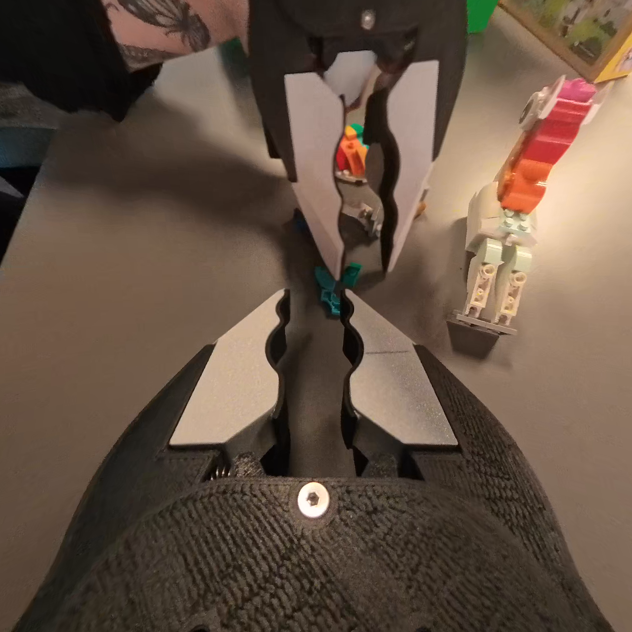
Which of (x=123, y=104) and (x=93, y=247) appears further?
(x=123, y=104)

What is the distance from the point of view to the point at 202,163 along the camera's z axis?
223 millimetres

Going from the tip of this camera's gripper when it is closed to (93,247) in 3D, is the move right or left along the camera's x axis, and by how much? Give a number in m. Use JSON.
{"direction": "left", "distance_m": 0.159}

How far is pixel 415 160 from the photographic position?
13.8cm

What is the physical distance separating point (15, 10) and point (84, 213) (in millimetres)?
118

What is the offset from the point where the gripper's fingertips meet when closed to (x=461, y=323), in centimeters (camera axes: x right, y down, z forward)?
(9.0, 1.8, 0.9)

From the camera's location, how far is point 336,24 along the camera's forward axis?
0.104 m

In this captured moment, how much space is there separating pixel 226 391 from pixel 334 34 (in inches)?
5.56

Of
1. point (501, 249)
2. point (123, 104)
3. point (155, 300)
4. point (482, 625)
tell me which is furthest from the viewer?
point (123, 104)

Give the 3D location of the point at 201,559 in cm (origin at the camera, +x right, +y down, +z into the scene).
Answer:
(-1.8, 3.9, 4.3)

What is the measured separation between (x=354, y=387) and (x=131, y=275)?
178mm

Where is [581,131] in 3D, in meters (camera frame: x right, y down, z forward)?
(0.233, -0.161, 0.232)

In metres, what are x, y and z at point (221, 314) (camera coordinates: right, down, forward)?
(-0.060, -0.001, 0.169)

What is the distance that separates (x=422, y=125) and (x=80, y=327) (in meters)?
0.227

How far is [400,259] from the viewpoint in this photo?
18.4 centimetres

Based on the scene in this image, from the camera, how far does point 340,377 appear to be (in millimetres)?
153

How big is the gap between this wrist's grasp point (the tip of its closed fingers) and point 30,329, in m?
0.180

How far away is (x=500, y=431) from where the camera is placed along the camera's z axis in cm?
6.6

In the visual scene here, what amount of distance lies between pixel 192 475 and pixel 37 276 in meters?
0.214

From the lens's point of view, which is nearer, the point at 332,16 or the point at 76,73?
the point at 332,16

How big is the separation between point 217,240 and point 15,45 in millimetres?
181

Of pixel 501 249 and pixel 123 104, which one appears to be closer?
pixel 501 249

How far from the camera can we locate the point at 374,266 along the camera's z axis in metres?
0.182

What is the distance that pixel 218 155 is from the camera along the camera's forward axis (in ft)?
0.743

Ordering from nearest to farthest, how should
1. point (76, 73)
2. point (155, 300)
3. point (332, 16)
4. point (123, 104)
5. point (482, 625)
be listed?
point (482, 625) < point (332, 16) < point (155, 300) < point (76, 73) < point (123, 104)

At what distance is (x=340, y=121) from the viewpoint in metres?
0.122

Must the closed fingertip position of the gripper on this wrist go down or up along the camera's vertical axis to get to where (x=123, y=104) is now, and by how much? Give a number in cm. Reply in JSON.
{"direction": "up", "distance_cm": 17.1}
